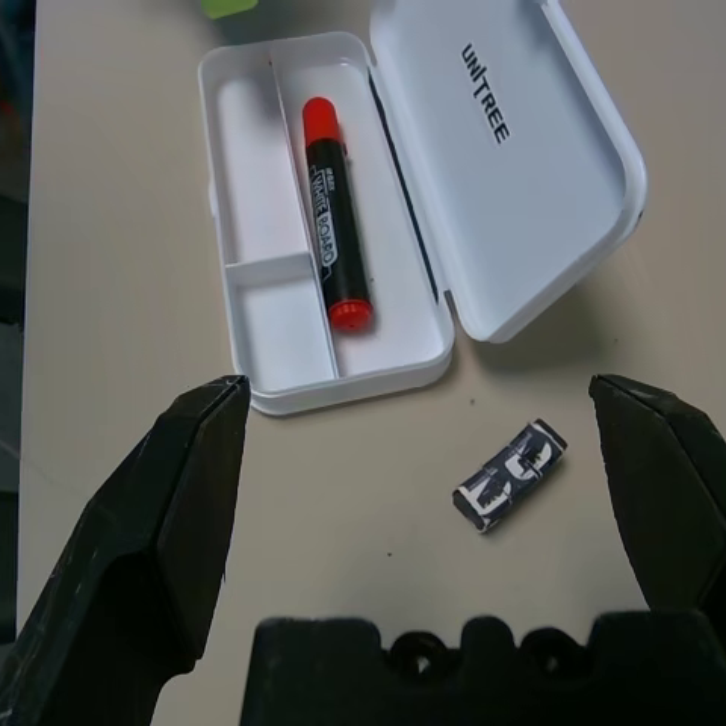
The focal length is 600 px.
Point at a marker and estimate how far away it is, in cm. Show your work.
Pixel: (338, 233)
Edge pixels: (315, 217), (353, 211)
Apparent size = √((353 − 315)² + (217 − 211)²) = 38 px
True size ≈ 1.6 cm
Depth = focal length × true size ÷ apparent size = 600 × 1.6 ÷ 38 = 25.3 cm
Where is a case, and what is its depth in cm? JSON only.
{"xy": [498, 180], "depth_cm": 22.1}
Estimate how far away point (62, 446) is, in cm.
22.0
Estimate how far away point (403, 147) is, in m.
0.270
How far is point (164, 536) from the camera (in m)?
0.077
